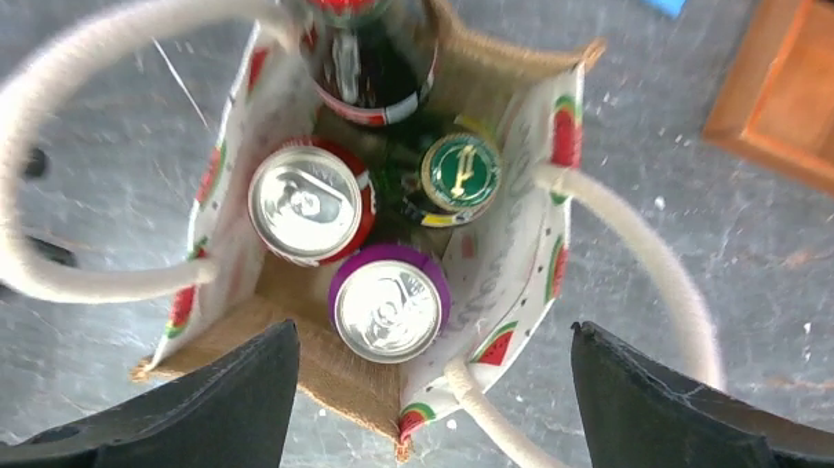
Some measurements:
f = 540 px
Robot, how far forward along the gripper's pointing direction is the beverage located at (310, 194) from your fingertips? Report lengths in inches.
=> 4.5 in
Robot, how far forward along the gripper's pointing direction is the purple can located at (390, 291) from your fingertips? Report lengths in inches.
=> 3.4 in
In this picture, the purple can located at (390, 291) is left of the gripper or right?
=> left
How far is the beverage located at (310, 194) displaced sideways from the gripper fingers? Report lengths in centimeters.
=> left 6.0 cm
